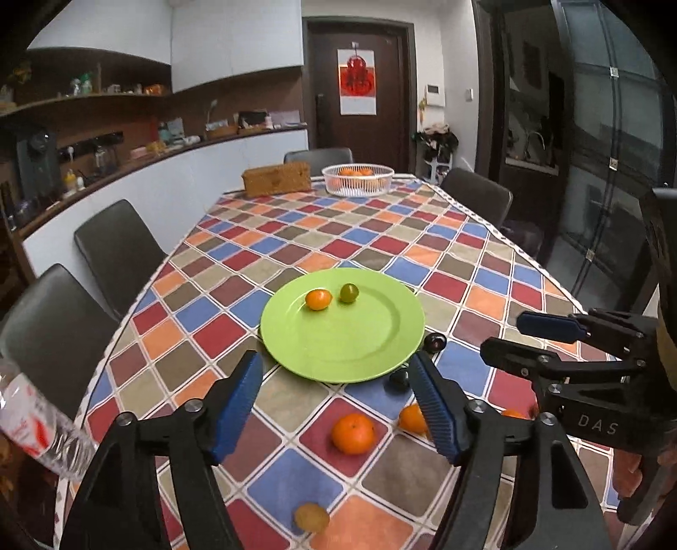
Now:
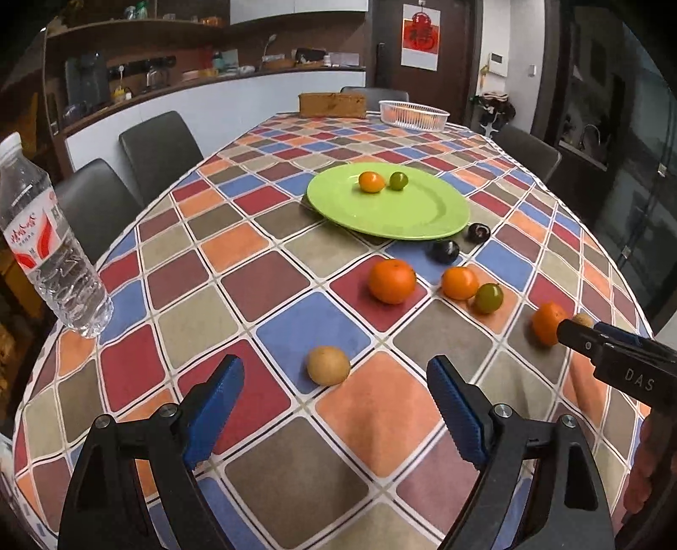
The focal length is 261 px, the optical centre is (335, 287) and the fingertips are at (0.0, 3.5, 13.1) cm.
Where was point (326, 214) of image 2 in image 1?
[281, 362]
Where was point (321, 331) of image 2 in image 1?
[299, 488]
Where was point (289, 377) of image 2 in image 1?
[283, 525]
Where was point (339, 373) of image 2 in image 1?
[321, 520]
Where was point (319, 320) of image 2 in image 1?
[296, 479]
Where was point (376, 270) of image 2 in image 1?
[337, 431]
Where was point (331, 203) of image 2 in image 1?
[286, 341]
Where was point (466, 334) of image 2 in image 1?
[429, 462]
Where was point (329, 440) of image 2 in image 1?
out of view
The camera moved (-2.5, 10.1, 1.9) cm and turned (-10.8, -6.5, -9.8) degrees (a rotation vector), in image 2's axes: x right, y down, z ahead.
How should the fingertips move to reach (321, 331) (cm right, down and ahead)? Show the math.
Match in image 1: (299, 488)
Lens distortion: too large to triangulate
Estimated depth ≈ 19.6 cm
Right of the camera = (x - centre x) × depth / focal length = (321 - 335) × 19.6 / 261 = -1.1 cm
Down from the camera = (y - centre y) × depth / focal length = (331 - 287) × 19.6 / 261 = 3.3 cm
From the fingertips = (right, down, depth) - fingertips = (-1.1, 3.3, 19.6) - (0.0, 3.5, 13.1) = (-1.1, -0.2, 6.5) cm
Between the fingers? no
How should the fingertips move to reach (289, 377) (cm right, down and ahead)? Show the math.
Match in image 1: (283, 525)
Lens distortion: too large to triangulate
Estimated depth ≈ 16.9 cm
Right of the camera ≈ -3.1 cm
Down from the camera ≈ 6.1 cm
From the fingertips = (right, down, depth) - fingertips = (-3.1, 6.1, 16.9) - (0.0, 3.5, 13.1) = (-3.1, 2.6, 3.8) cm
Between the fingers? no
